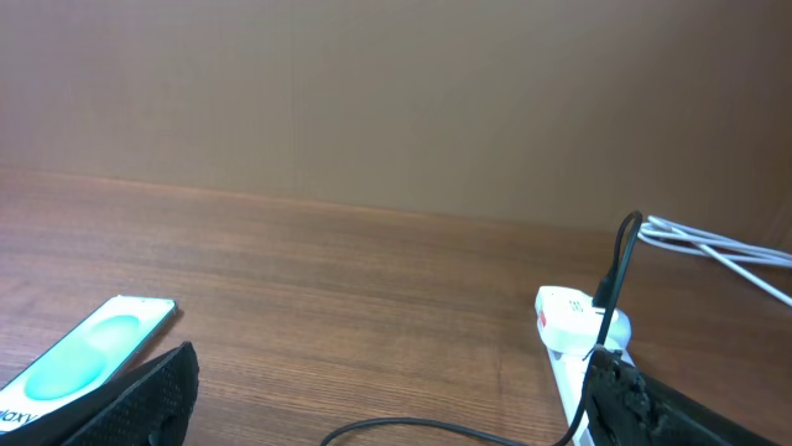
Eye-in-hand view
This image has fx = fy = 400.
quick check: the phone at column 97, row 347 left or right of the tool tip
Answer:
left
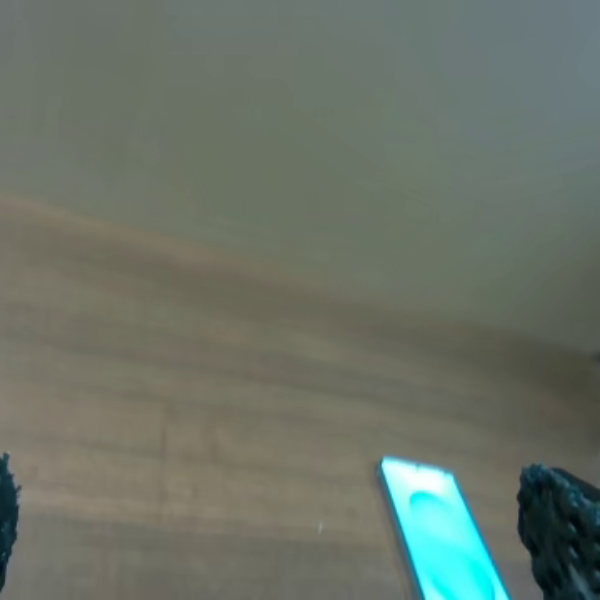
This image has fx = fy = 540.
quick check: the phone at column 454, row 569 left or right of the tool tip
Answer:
right
